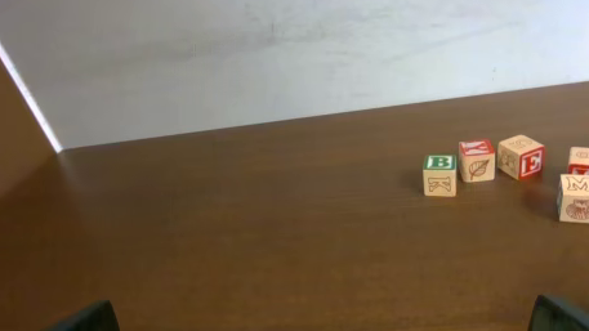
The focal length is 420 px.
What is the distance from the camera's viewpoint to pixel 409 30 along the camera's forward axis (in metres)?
0.552

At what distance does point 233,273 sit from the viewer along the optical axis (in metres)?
0.370

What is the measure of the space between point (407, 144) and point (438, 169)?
0.392 feet

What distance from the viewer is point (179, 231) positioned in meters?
0.447

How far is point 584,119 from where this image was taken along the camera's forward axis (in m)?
0.466

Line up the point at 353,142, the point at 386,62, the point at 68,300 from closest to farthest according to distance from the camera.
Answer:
1. the point at 68,300
2. the point at 353,142
3. the point at 386,62

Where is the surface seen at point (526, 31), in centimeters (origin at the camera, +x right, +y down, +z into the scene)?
(30.5, -17.7, 52.8)

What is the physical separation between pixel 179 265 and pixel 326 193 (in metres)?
0.163

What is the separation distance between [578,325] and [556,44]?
0.577m

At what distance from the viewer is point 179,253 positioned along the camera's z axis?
0.413m

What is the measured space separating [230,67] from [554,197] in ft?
1.484

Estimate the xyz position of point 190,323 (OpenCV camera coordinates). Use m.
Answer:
(-0.081, 0.124, 0.331)

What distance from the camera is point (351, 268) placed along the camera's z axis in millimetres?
342

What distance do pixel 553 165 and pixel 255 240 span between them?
1.006 ft

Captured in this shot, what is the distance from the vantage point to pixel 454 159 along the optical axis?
0.396 m

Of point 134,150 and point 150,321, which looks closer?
point 150,321

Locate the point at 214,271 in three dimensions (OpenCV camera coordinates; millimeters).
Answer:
(-70, 94, 378)

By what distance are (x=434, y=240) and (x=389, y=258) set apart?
43mm

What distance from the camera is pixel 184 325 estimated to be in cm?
33.1

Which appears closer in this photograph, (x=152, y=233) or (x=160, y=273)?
(x=160, y=273)

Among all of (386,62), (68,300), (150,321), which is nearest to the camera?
(150,321)

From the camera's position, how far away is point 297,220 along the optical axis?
417 millimetres

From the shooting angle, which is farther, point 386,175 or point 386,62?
point 386,62
